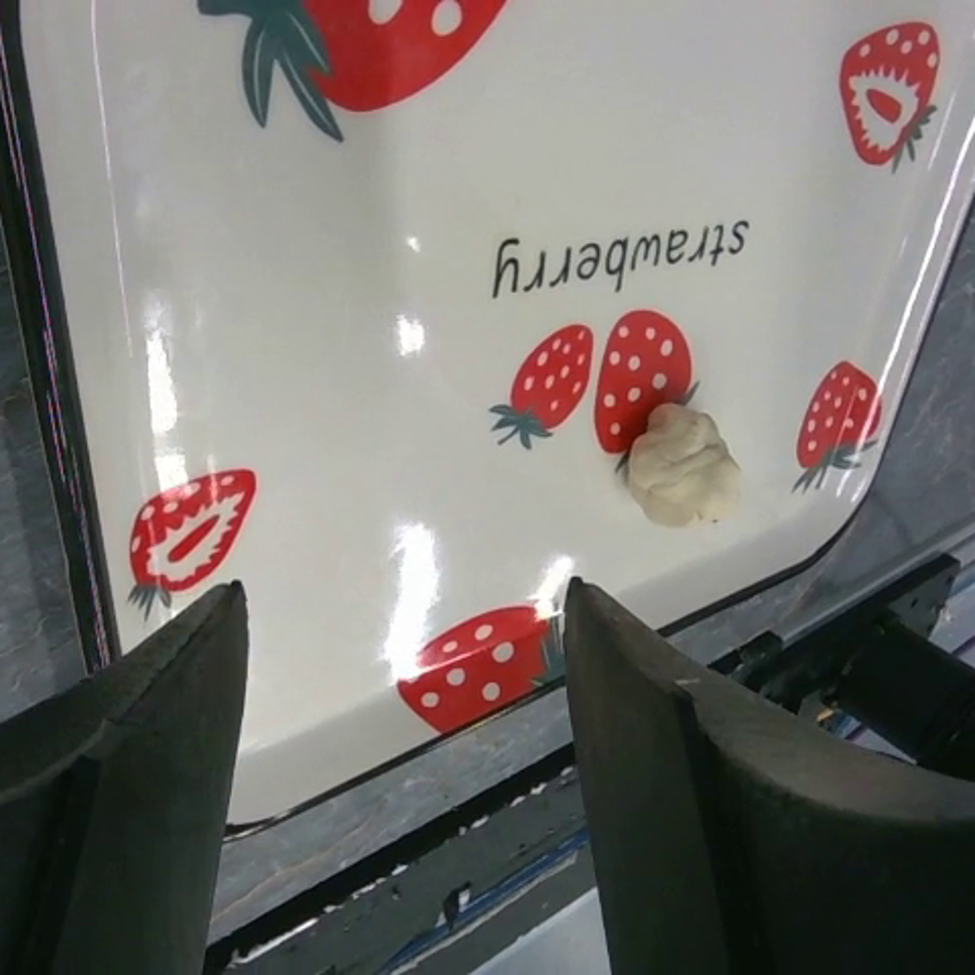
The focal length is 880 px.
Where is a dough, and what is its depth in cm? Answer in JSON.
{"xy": [681, 472], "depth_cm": 29.5}
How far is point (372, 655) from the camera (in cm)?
28.8
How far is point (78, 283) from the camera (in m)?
0.177
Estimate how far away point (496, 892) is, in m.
0.418
